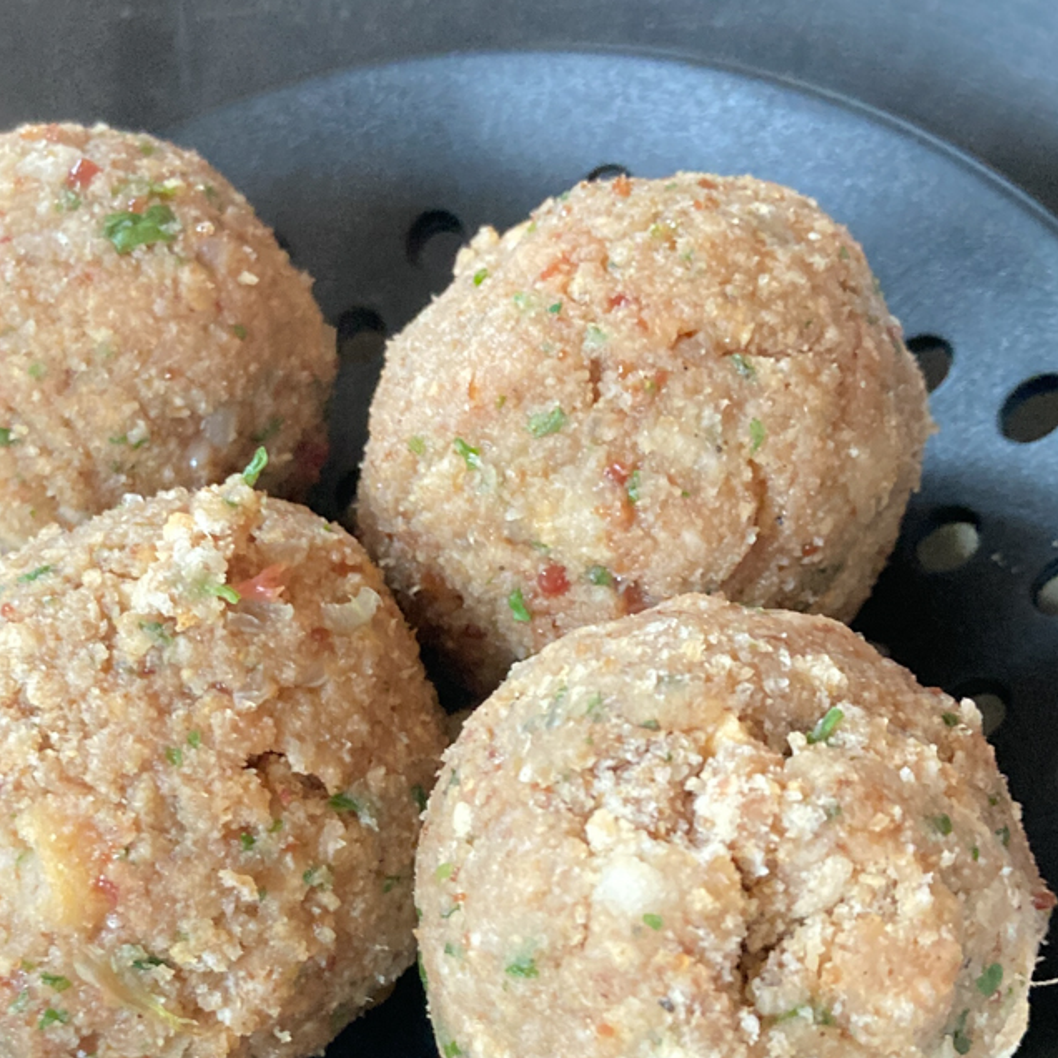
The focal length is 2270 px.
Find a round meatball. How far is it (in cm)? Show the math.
Position in the image: (724, 912)
Edge pixels: (418, 882), (1035, 942)
Size in the image = √((1035 - 418)² + (942 - 882)²) = 620 px
Actual size ≈ 4.5 cm
Distance from the camera = focal length · actual size / size in the image = 2270 · 4.5 / 620 = 16.5 cm
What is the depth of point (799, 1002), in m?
0.16
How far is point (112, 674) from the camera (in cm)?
18.0
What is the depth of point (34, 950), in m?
0.18
